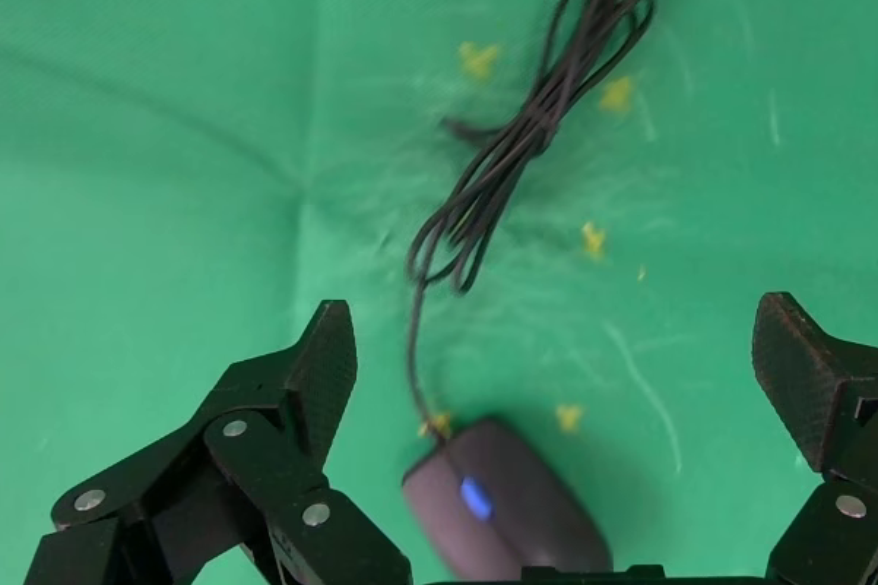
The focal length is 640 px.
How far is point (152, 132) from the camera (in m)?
0.212
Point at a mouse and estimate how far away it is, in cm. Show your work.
Pixel: (501, 515)
Opposite edges: (443, 561), (562, 481)
Apparent size = √((562 − 443)² + (561 − 481)²) = 143 px
Physical size ≈ 5.9 cm
Distance from the camera = focal length × physical size ÷ apparent size = 640 × 5.9 ÷ 143 = 26.4 cm
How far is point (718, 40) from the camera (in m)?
0.252
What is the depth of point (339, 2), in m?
0.216
